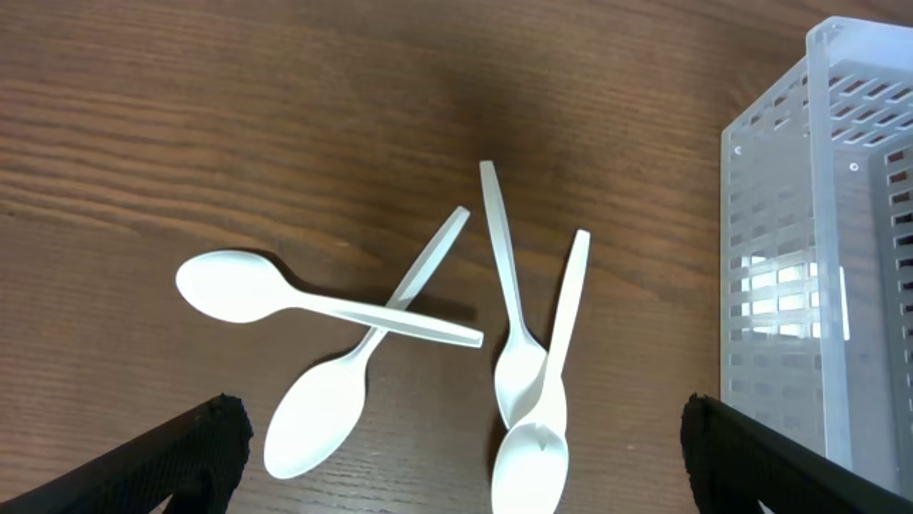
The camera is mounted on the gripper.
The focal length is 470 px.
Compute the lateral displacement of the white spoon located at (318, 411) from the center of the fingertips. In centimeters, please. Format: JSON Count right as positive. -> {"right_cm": -7.0}
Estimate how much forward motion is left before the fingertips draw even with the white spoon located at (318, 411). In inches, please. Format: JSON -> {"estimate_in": 4.1}
